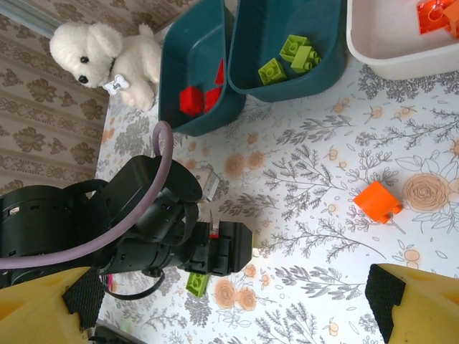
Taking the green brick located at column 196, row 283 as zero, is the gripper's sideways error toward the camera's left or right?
Right

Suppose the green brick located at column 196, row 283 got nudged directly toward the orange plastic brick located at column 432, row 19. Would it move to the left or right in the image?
Right

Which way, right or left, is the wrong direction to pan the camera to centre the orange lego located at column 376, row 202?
Left

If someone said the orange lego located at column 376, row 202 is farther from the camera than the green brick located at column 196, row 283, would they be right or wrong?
Wrong

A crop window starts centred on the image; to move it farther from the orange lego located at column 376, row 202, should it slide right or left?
Left

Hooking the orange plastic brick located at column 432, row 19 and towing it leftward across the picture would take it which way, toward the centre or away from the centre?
Toward the centre

